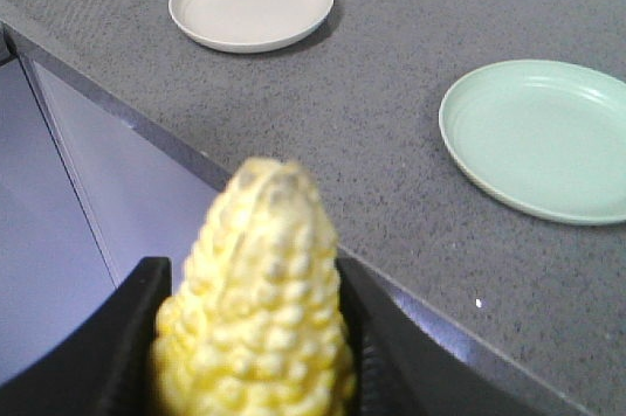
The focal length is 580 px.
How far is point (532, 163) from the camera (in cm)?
50.3
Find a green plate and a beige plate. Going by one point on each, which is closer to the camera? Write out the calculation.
Green plate: pixel (544, 140), depth ~ 52.0 cm
Beige plate: pixel (252, 4), depth ~ 71.4 cm
Comparison: 52.0 < 71.4
Closer to the camera: green plate
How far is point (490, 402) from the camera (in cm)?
7.0
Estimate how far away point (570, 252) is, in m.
0.446
